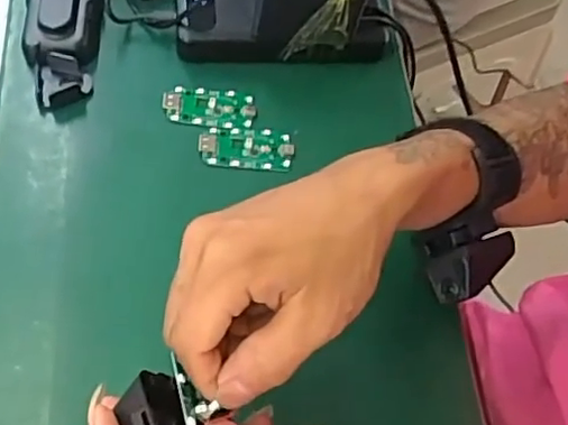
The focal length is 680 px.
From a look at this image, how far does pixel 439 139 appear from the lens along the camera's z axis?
0.358 metres

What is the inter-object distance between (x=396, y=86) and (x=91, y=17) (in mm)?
234

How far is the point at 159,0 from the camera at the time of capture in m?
0.524

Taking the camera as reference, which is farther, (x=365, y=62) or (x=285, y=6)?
(x=365, y=62)

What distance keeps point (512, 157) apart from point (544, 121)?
4.3 cm

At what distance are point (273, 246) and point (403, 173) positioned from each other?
3.19 inches

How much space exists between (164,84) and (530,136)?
24.6 cm

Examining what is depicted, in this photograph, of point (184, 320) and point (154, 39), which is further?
point (154, 39)

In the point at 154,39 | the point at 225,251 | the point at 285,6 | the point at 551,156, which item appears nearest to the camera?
the point at 225,251

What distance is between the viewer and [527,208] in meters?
0.424

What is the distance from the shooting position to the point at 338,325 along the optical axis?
0.290 metres

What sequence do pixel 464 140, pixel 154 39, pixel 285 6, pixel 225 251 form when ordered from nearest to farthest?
pixel 225 251
pixel 464 140
pixel 285 6
pixel 154 39

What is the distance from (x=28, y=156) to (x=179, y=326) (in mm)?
218

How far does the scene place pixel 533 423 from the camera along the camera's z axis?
47.0cm

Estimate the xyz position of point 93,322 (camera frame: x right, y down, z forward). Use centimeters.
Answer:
(-11.5, 6.6, 40.1)

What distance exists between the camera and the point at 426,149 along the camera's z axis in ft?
1.135

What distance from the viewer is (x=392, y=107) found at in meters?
0.515

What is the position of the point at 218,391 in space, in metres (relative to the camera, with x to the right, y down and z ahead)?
(-0.028, 0.077, 0.291)

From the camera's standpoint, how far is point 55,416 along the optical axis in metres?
0.365

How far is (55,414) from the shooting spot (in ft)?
1.200

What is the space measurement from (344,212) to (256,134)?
7.55 inches

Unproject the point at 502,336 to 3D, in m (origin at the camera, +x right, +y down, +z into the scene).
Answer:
(0.169, 0.097, 0.548)

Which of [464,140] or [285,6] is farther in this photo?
[285,6]
